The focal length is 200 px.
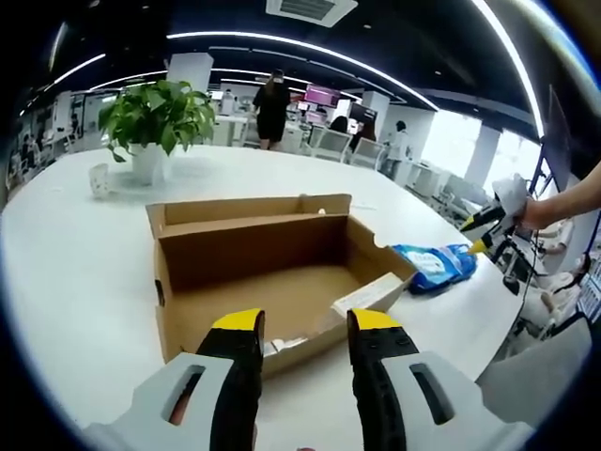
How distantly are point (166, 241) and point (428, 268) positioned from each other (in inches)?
17.18

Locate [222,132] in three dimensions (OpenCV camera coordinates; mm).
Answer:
(-1345, -1426, 2663)

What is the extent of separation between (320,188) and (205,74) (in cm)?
605.6

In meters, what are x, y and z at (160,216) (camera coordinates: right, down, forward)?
(-0.217, -0.010, 0.232)

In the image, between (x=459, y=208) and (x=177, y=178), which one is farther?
(x=459, y=208)

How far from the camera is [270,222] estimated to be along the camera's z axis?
10.10 inches

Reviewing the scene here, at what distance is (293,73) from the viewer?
16.615 feet

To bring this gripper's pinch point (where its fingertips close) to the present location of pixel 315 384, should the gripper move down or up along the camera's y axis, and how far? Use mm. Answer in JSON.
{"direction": "down", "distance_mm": 126}

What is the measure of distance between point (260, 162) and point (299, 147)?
2.48 metres

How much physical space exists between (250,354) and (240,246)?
0.620ft

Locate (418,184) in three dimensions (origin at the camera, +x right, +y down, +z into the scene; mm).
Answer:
(2595, -908, 4095)

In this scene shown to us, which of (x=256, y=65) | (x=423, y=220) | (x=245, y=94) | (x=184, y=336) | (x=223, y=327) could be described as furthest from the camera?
(x=245, y=94)

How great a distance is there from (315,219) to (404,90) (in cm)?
617.9

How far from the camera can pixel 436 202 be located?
3.68m

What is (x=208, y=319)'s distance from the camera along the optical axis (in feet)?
0.65

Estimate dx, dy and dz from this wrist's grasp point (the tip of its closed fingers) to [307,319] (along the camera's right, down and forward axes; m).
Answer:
(0.002, 0.075, 0.112)

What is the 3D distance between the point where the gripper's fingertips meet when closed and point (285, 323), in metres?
0.13

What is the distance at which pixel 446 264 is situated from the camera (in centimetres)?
37.0

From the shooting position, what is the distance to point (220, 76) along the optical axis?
4822 mm

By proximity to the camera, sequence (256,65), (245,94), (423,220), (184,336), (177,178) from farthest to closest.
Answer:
(245,94)
(256,65)
(423,220)
(177,178)
(184,336)

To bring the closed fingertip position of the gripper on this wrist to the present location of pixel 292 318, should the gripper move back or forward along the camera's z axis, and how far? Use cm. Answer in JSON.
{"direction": "forward", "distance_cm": 10.9}

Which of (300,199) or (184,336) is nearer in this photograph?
(184,336)

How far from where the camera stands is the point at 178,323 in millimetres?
177

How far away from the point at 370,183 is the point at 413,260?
648 millimetres

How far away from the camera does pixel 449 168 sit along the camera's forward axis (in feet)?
13.31

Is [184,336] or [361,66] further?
[361,66]

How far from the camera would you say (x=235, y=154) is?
852 mm
